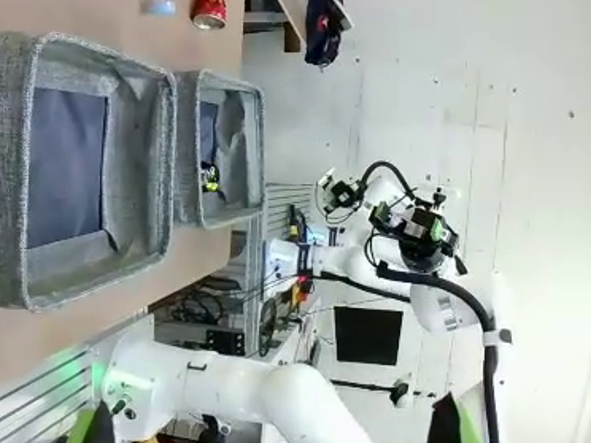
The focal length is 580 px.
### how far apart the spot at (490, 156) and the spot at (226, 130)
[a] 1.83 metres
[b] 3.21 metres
b

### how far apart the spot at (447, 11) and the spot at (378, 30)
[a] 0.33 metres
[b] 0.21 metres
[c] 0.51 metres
c

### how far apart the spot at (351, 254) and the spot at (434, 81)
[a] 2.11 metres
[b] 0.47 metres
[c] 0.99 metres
a

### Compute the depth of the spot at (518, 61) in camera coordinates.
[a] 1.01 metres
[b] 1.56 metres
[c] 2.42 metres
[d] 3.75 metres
d

